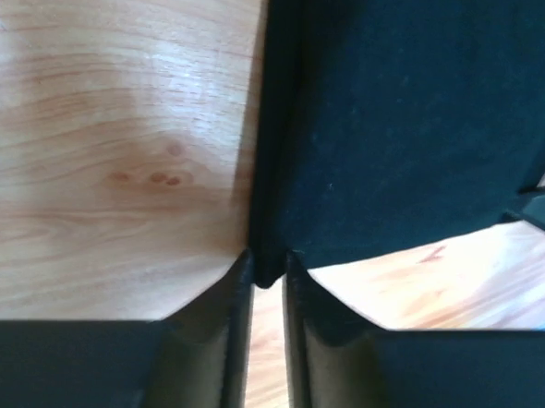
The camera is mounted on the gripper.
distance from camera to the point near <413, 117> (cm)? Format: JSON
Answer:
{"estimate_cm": 15.4}
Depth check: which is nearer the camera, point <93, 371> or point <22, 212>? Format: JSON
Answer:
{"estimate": "point <93, 371>"}
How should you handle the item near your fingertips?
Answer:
Pinch the edge of the dark cloth gently and lift it slowly so it doesn't slip or snag.
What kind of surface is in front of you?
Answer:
A light wood-grain surface
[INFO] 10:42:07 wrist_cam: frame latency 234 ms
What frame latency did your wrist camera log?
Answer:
234 ms
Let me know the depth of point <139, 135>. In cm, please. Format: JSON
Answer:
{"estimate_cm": 10.6}
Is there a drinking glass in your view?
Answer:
No, there isn't one.
